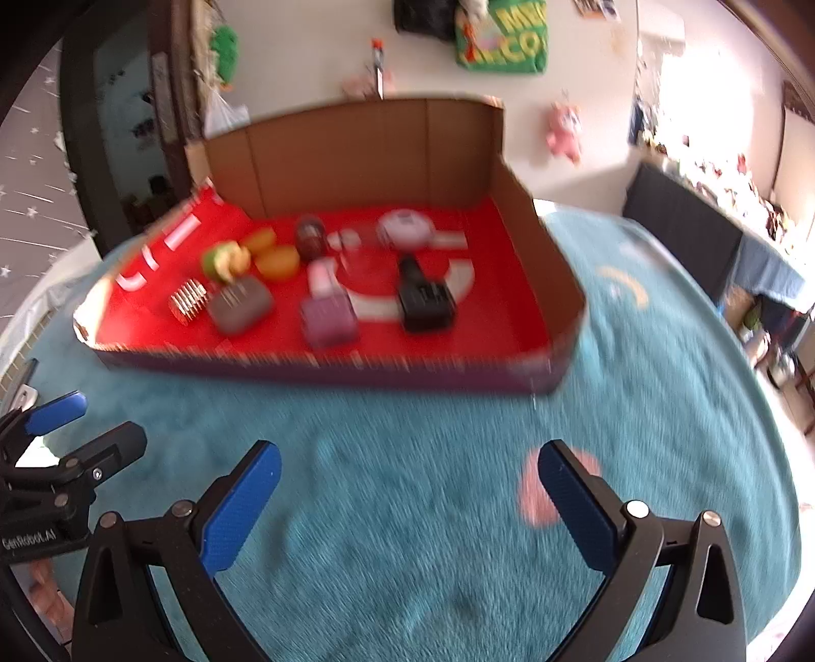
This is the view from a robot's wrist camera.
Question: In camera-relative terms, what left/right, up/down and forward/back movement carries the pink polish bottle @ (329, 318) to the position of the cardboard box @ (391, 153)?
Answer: 3.0 cm to the right / 19.4 cm up / 10.1 cm forward.

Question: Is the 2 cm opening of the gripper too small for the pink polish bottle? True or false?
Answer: True.

